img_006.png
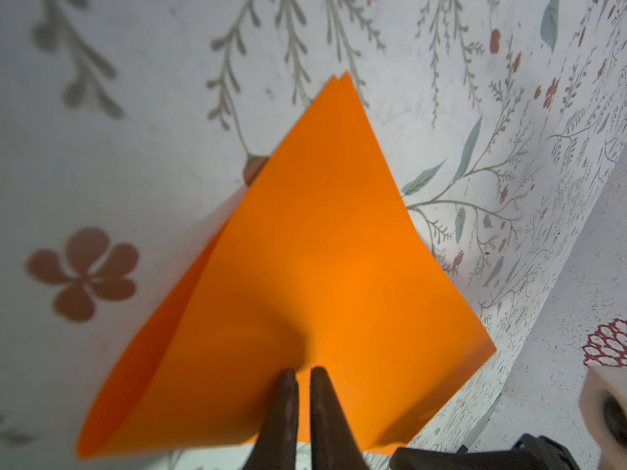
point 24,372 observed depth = 47 mm
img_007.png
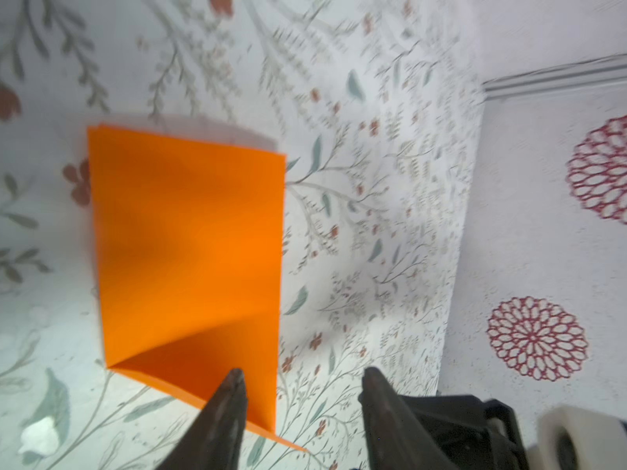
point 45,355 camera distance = 100 mm
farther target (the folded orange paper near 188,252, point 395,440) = The folded orange paper near 188,252
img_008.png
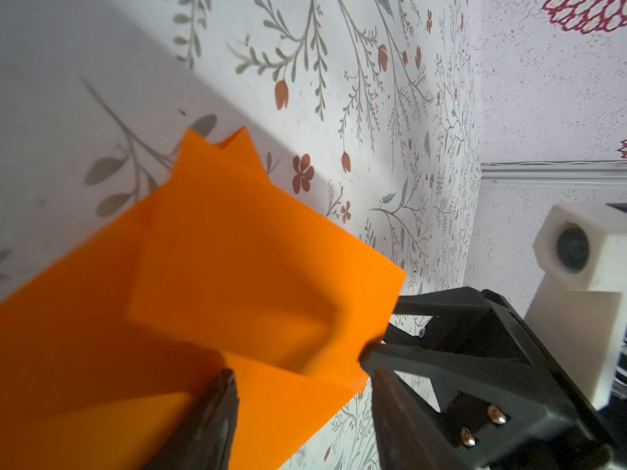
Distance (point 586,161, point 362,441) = 807 mm
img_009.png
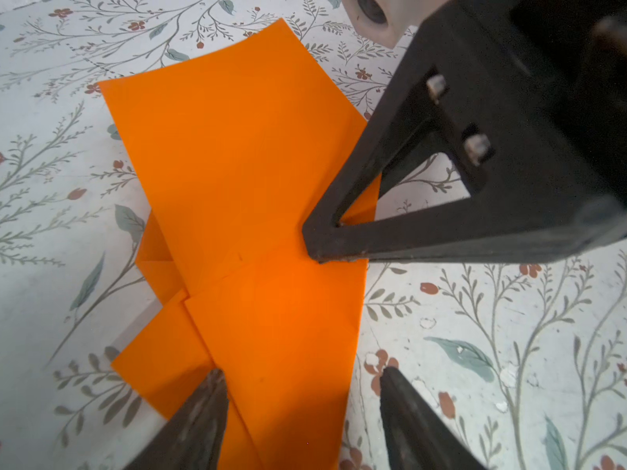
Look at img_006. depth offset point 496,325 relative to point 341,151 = 239 mm
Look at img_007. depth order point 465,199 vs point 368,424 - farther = Point 465,199
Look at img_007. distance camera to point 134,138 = 111 mm
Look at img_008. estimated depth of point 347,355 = 133 mm
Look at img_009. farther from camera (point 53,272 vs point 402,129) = Point 53,272
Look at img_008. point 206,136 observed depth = 79 mm
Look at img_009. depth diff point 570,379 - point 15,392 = 20 mm
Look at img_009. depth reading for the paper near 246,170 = 114 mm
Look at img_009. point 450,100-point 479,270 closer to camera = Point 450,100
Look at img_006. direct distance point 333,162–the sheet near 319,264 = 30 mm
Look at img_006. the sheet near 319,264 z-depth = 85 mm
